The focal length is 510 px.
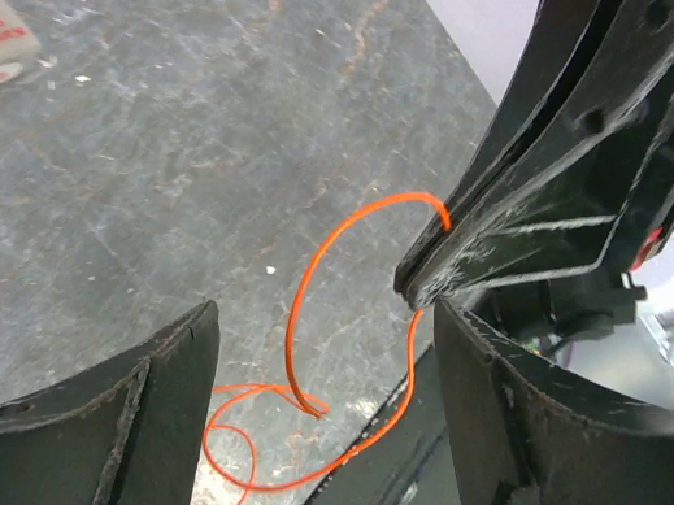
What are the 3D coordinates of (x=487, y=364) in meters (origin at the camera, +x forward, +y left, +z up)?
(0.100, -0.029, -0.022)

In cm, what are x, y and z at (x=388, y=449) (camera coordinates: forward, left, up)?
(42.4, -4.3, -16.4)

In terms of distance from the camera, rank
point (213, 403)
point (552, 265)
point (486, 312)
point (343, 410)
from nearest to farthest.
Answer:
point (552, 265)
point (213, 403)
point (343, 410)
point (486, 312)

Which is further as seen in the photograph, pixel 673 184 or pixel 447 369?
pixel 673 184

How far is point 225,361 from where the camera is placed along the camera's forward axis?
0.37 m

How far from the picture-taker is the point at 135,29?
41.8 centimetres

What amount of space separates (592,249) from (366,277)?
0.951 ft

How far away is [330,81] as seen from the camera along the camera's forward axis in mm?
533

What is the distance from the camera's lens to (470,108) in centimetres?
67.1

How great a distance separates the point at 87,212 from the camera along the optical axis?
34.8 centimetres

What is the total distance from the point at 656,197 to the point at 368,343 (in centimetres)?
30.6

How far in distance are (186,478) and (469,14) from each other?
0.73m

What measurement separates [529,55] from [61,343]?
0.992 ft

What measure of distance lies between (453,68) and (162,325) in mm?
522

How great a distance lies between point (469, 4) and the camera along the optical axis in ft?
2.28

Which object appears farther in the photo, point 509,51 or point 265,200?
point 509,51

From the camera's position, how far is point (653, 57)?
0.14 m

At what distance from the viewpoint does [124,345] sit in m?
0.33

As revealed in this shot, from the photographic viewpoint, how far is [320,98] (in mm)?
515

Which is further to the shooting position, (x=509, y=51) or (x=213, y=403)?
(x=509, y=51)

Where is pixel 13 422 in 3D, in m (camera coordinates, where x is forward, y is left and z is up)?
(0.066, 0.043, -0.022)

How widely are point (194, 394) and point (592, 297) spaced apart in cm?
40.7

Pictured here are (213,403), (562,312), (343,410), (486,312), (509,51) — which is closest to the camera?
(213,403)
